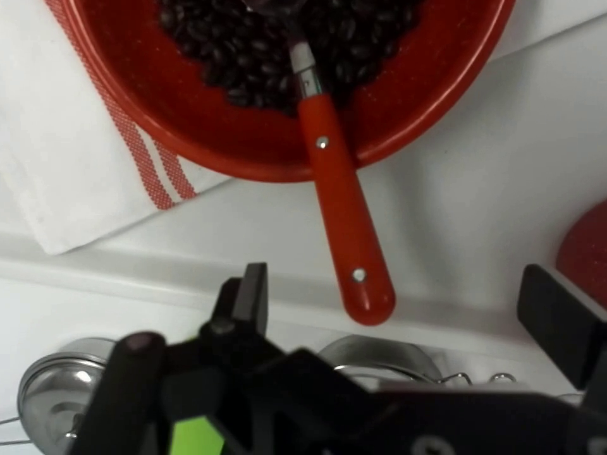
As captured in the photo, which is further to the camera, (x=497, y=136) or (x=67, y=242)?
(x=67, y=242)

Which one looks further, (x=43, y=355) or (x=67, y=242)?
(x=43, y=355)

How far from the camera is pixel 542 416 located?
0.092 meters

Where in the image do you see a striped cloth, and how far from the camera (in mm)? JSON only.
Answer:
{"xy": [19, 139], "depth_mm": 243}

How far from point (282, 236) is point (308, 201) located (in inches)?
1.00

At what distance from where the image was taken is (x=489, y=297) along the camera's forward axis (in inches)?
9.81

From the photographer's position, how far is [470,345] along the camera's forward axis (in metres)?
0.244

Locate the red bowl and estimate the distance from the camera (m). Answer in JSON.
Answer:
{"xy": [151, 83], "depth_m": 0.189}

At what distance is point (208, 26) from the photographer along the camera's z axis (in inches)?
7.82

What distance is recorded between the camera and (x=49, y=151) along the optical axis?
0.244 metres

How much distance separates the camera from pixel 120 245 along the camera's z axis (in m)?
0.270

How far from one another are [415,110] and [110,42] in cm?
11.7

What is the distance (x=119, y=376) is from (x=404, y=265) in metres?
0.180

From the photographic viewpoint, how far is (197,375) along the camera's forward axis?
0.362 ft

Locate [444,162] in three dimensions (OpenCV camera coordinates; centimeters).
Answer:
(6.9, -3.2, 22.6)

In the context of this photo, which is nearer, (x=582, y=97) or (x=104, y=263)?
(x=582, y=97)

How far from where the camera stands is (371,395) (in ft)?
0.287

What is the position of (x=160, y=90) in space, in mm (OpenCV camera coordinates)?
(-59, -56, 190)

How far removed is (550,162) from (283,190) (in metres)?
0.130
